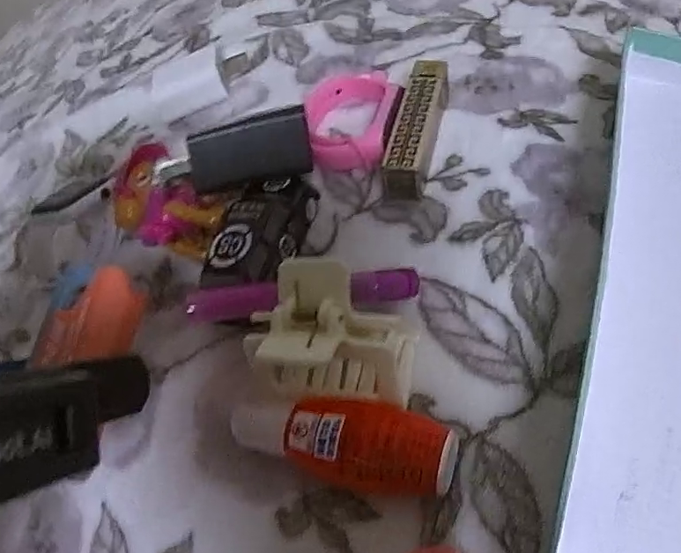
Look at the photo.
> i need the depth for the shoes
I can't tell, because I don't see any shoes.
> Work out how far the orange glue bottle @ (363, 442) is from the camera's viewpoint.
It's 16 cm away.
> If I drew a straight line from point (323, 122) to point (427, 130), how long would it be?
Estimated: 7 cm.
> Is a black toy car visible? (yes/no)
yes
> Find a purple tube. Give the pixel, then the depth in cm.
(238, 300), 18 cm
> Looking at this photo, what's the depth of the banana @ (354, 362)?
I can't see the banana here.
